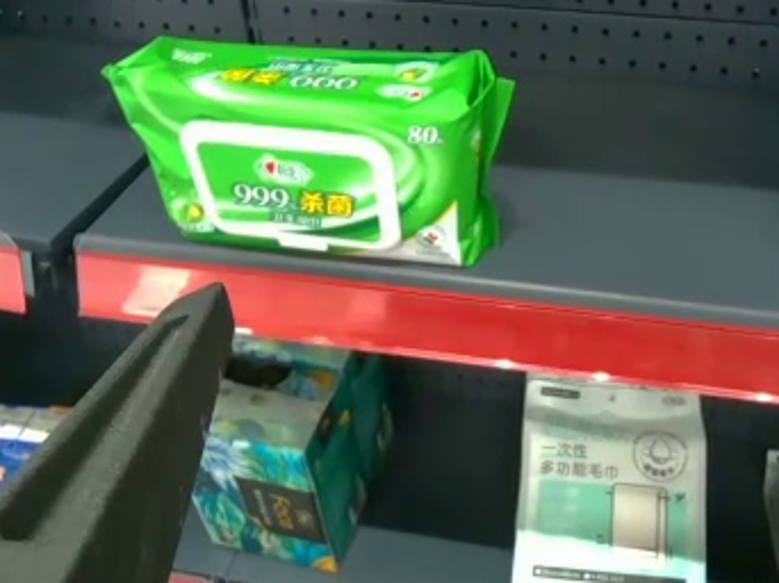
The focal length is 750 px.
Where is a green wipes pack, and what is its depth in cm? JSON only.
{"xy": [320, 146], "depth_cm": 37.6}
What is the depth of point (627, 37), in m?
0.600
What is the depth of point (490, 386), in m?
0.879
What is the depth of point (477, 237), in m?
0.433
